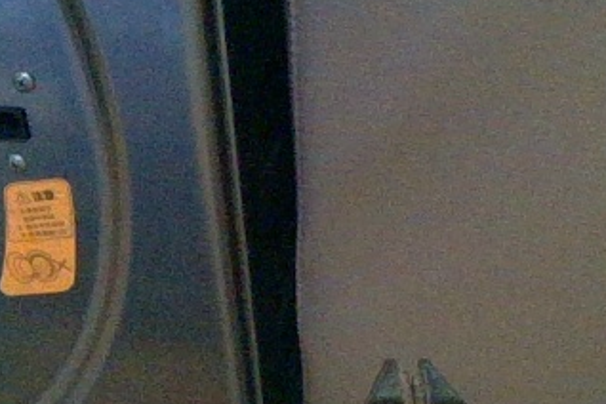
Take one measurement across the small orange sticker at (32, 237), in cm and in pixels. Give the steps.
Physical size ≈ 3.3 cm
Endpoints: (6, 237), (75, 237)
Size in the image = 75 - 6 = 69 px
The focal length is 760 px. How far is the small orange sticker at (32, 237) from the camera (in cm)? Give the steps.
Depth = focal length * physical size / size in the image = 760 * 3.3 / 69 = 36.3 cm
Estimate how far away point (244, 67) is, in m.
0.33
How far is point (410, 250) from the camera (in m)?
0.36
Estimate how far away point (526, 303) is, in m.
0.37
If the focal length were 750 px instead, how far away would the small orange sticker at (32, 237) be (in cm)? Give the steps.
Depth = focal length * physical size / size in the image = 750 * 3.3 / 69 = 35.9 cm
